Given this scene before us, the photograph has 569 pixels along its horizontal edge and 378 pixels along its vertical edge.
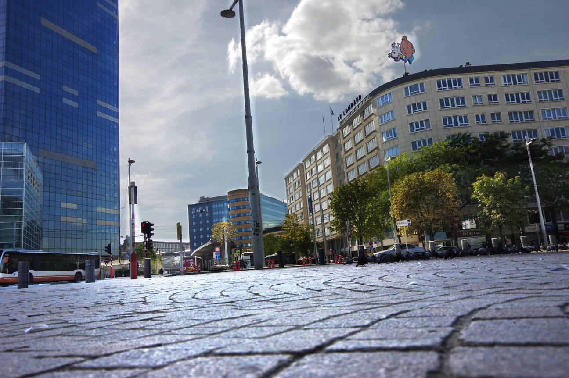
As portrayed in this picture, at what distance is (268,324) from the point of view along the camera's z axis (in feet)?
11.1

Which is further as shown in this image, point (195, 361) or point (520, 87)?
point (520, 87)

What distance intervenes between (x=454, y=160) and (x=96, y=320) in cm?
4944

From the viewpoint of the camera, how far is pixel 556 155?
51.8 meters

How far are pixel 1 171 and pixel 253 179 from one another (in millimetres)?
55857

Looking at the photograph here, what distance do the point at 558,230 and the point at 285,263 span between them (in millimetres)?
35256

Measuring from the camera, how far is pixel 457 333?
245 cm

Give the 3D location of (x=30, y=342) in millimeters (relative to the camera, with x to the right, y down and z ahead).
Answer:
(-1908, 1158, 3334)

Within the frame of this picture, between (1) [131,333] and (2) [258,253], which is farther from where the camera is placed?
(2) [258,253]

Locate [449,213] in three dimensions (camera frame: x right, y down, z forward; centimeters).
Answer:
(1364, 201, 3656)

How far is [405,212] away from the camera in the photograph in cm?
3688

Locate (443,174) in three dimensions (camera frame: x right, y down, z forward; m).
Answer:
(13.51, -1.25, 37.59)

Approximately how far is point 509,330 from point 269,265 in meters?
31.6

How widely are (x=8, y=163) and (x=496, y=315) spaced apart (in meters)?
72.8

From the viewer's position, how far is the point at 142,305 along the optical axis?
588 cm

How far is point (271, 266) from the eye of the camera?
3170cm

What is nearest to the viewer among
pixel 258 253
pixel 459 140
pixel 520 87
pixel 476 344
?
pixel 476 344

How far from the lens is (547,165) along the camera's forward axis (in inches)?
1908

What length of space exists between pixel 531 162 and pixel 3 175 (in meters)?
67.9

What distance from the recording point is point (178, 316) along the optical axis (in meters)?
4.38

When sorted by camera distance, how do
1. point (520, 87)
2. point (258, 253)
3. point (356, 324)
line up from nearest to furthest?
point (356, 324) < point (258, 253) < point (520, 87)

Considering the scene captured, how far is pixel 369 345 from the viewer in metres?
2.31
